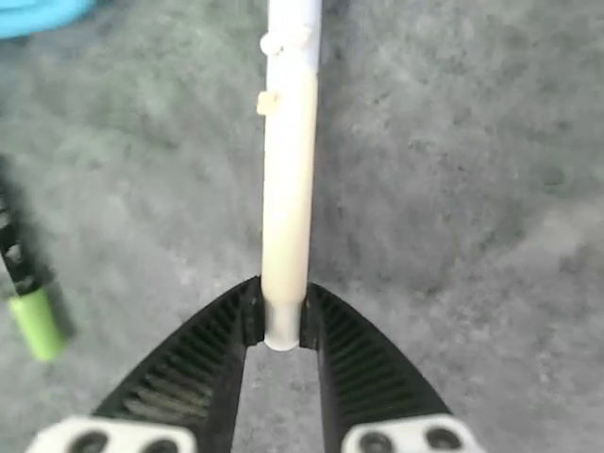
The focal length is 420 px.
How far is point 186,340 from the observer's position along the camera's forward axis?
100 mm

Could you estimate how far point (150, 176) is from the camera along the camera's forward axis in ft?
0.46

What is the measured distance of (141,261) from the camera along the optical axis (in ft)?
0.49

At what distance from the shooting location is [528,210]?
0.462 feet

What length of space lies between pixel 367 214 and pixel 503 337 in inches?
2.73

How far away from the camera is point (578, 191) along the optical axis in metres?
0.14

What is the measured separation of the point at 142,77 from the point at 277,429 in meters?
0.14

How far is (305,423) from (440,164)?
0.11 m

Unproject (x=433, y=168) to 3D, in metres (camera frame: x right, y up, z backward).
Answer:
(0.040, 0.019, -0.137)

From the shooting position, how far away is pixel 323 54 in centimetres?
12.7

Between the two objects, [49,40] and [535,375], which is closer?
[49,40]

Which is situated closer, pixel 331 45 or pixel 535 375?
pixel 331 45

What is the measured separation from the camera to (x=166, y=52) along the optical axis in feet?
0.42

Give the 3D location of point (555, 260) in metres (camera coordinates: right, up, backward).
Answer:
(0.084, -0.012, -0.146)

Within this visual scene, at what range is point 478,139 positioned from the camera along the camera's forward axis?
0.13m

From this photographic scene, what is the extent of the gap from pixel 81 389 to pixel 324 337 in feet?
0.40

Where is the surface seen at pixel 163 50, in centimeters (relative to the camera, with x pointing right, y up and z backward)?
(-4.4, 5.3, -12.9)

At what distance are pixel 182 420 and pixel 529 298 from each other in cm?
12.5

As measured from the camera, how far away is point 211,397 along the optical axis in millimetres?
85

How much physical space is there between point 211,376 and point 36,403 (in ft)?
0.43
